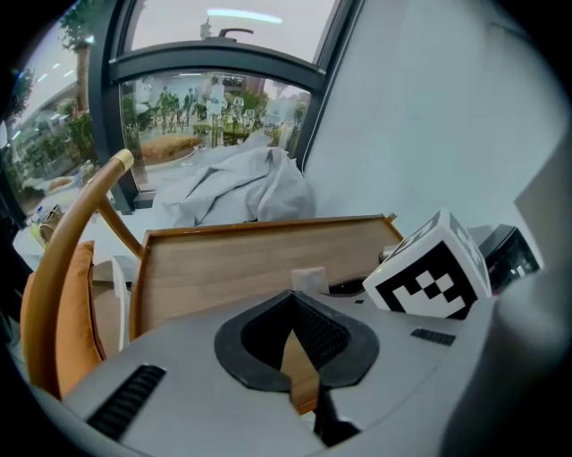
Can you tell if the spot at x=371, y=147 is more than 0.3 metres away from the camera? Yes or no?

yes

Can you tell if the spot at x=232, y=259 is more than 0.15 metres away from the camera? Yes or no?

yes

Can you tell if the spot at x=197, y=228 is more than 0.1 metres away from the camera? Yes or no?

yes

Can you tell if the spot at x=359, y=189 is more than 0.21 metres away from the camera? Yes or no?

yes

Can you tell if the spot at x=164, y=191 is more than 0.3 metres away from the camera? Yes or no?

yes

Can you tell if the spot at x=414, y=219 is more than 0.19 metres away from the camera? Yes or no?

yes

